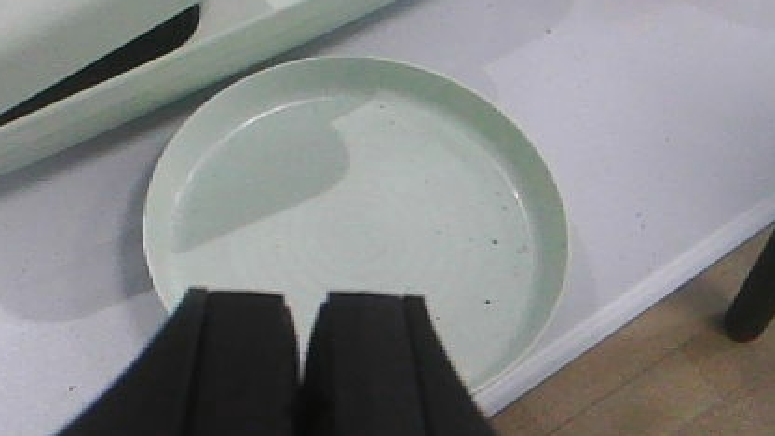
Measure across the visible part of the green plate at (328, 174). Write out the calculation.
Real size ≈ 18.5 cm
Opposite edges: (164, 152), (567, 260)
Size in the image = sqrt((567 - 164)^2 + (260 - 152)^2) = 417 px
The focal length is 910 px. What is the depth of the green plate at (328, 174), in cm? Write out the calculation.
Distance from the camera = focal length * real size / size in the image = 910 * 18.5 / 417 = 40.4 cm
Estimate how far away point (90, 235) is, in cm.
41.3
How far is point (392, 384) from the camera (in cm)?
9.4
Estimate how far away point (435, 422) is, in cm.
8.9
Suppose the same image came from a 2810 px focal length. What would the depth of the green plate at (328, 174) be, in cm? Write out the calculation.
Distance from the camera = focal length * real size / size in the image = 2810 * 18.5 / 417 = 124.7 cm
